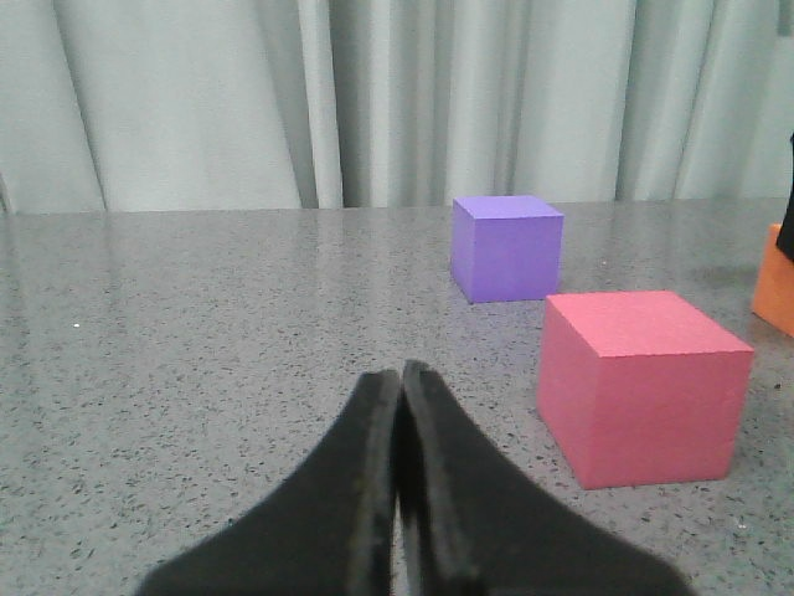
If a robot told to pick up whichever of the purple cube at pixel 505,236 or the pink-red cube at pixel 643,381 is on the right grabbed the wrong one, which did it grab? the purple cube
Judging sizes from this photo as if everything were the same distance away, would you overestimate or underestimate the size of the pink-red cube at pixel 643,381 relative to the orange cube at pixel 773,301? overestimate
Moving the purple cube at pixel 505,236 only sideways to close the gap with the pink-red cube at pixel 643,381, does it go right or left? right
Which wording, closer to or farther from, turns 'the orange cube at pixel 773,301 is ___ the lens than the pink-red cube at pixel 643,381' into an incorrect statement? closer to
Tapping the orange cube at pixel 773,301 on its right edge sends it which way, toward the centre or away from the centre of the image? toward the centre
